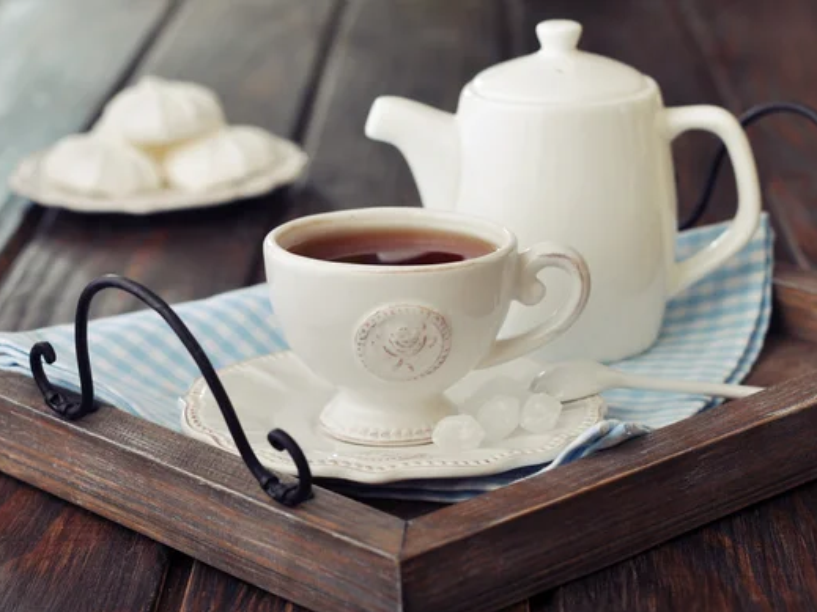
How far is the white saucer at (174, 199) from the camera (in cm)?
116.6
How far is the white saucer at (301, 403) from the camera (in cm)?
81.6
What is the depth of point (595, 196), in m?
0.907
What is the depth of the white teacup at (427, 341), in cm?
80.8
